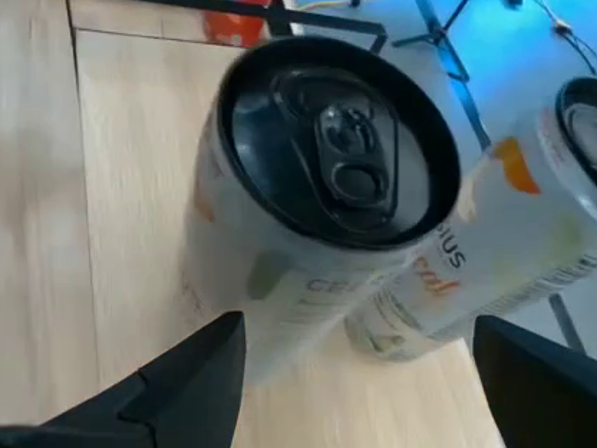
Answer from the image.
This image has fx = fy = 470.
Is the canned beverage at (583,187) found on the right side of the jaws from the camera's view? Answer yes or no. yes
If I wanted my jaws lined up with the lid at (337,141), how far would I slide sideways? A rough figure will do. 0.01 m left or so.
Tell me the along-axis distance from the gripper's tips to the canned beverage at (583,187). A rough figure will do. Approximately 0.03 m.
